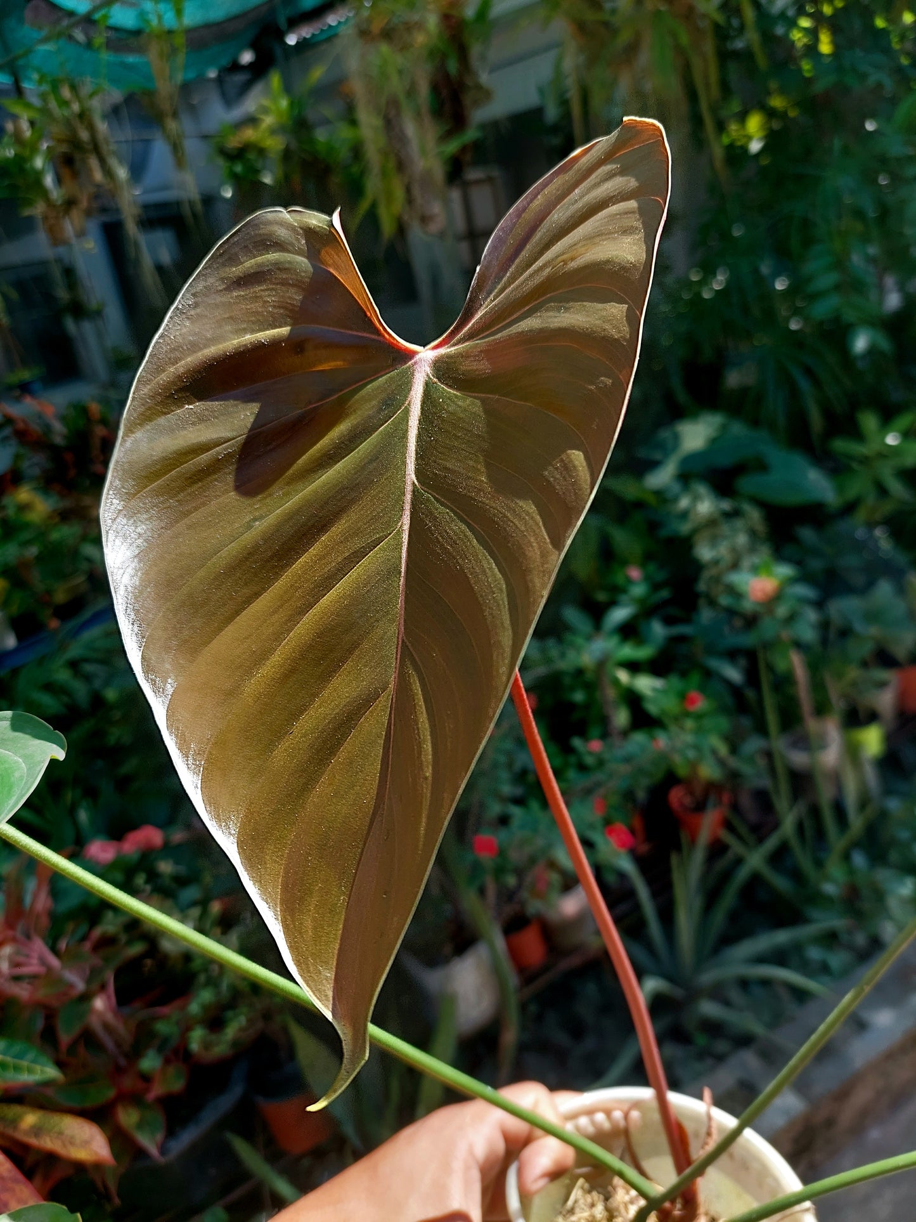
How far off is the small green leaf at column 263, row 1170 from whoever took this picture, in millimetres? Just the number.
766
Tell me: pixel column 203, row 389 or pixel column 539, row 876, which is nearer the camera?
pixel column 203, row 389
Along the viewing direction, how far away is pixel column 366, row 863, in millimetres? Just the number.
339
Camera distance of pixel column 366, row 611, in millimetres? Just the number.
363
